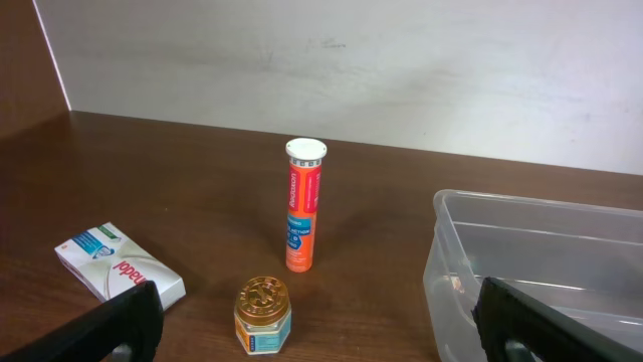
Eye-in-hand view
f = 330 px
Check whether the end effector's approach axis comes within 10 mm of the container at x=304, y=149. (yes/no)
no

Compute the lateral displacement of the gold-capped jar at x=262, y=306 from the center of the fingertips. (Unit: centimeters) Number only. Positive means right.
-4.3

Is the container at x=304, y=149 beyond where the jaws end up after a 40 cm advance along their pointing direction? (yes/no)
no

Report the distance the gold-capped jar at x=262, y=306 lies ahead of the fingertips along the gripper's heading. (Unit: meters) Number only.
0.101

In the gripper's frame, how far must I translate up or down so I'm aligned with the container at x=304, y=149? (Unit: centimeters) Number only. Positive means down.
2.5

